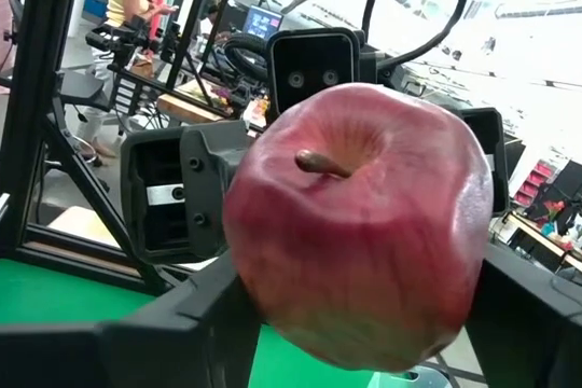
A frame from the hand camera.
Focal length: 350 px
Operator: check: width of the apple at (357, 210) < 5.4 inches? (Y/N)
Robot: Y
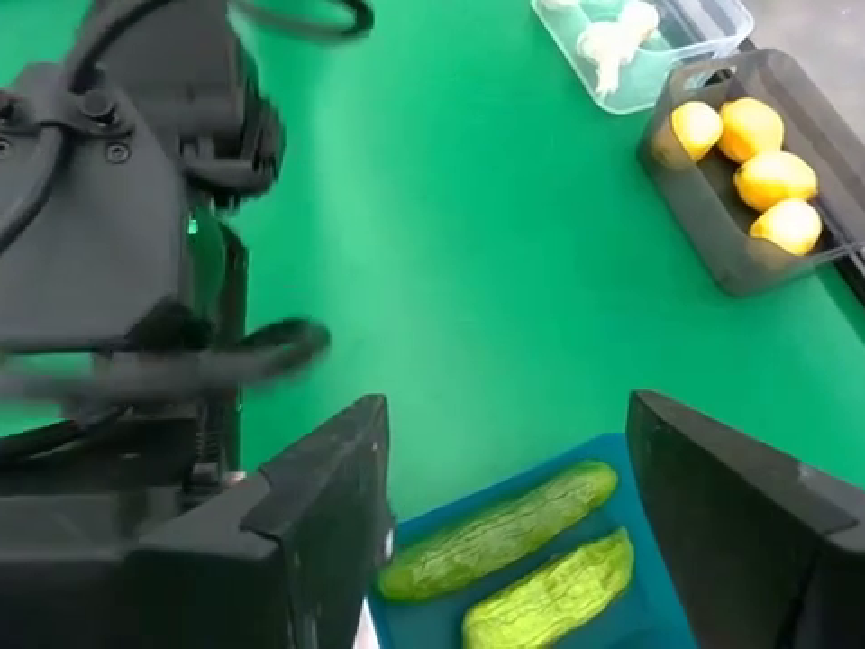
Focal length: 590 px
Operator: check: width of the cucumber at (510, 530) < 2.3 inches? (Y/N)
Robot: Y
